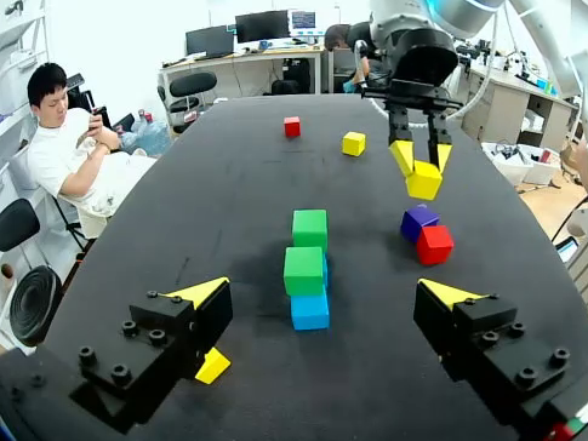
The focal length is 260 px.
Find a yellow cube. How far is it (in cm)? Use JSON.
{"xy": [354, 142], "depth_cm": 42.7}
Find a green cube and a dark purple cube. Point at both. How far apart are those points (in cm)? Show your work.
Green cube: pixel (303, 263), depth ~ 19.2 cm
Dark purple cube: pixel (420, 217), depth ~ 27.2 cm
Gap across the image ~ 12.7 cm
Depth gap = 27.2 - 19.2 = 8.0 cm
Straight-line distance = sqrt(gap across the image**2 + depth gap**2) = sqrt(12.7**2 + 8.0**2) = 15.0 cm
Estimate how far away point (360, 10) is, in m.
2.528
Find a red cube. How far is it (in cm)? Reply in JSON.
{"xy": [435, 241], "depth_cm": 24.3}
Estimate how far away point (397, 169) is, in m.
0.410
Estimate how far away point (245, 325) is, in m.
0.203
